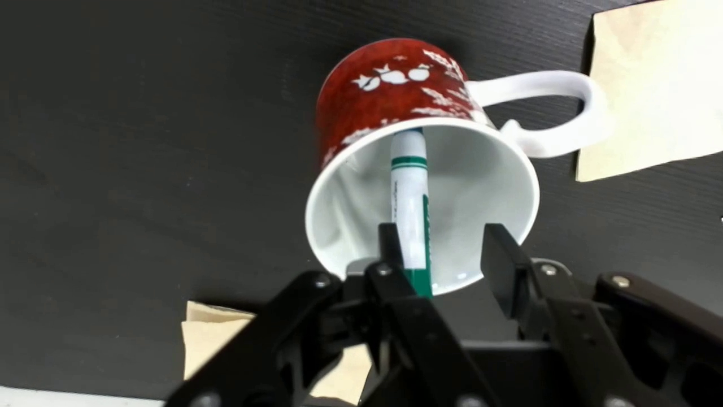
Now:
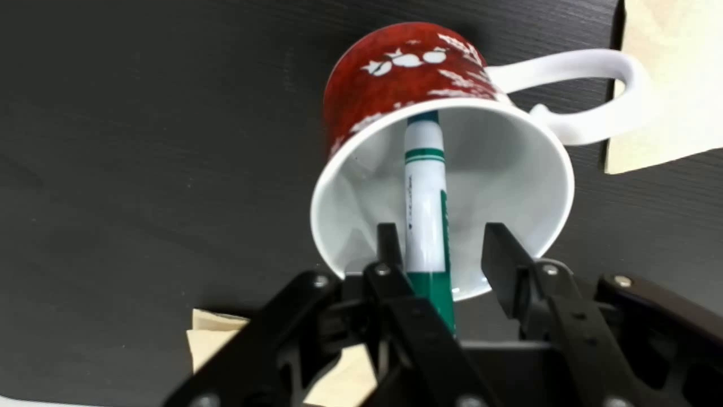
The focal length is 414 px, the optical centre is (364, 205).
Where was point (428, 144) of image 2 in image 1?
[413, 153]
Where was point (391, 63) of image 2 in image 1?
[379, 79]
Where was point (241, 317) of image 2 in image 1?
[234, 310]
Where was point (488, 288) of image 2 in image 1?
[463, 284]
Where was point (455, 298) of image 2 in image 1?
[434, 293]
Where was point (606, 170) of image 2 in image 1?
[577, 178]
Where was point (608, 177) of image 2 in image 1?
[578, 184]
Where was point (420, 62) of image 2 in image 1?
[406, 79]
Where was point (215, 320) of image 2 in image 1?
[209, 312]
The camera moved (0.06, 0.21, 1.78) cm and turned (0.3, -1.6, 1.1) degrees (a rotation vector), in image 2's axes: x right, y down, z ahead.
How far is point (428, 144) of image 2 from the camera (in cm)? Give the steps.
Same point in image 1: (413, 153)
Lens distortion: small
Corrected for the turn = (413, 153) rotated by (-0.3, 1.6, -1.1) degrees = (424, 154)
Shift in y = 154 - 144 = 10 px
Pixels from centre = 154 - 205 = -51 px
Depth = (focal length * move down - pixels from centre * move ahead) / shift = (414 * 0.21 - (-51) * 1.78) / 10 = (86.94 - (-90.78)) / 10 = 177.72 / 10 = 17.8 cm
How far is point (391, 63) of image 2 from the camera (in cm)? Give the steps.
Same point in image 1: (379, 79)
Lens distortion: small
Corrected for the turn = (379, 79) rotated by (-0.3, 1.6, -1.1) degrees = (388, 81)
Shift in y = 81 - 63 = 18 px
Pixels from centre = 81 - 205 = -124 px
Depth = (focal length * move down - pixels from centre * move ahead) / shift = (414 * 0.21 - (-124) * 1.78) / 18 = (86.94 - (-220.72)) / 18 = 307.66 / 18 = 17.1 cm
